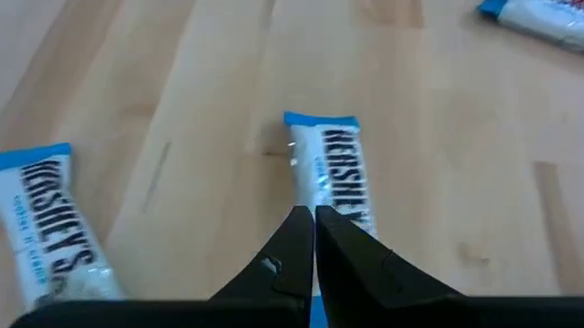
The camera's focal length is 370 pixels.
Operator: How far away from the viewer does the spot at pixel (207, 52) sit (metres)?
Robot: 0.197 m.
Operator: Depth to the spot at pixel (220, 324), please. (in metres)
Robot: 0.036 m.
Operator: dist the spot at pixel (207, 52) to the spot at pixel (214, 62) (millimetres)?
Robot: 8 mm.
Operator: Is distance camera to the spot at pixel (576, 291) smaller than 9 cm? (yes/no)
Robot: No.
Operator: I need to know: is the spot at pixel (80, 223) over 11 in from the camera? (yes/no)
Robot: No.
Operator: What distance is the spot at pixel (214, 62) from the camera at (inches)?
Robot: 7.6 in.
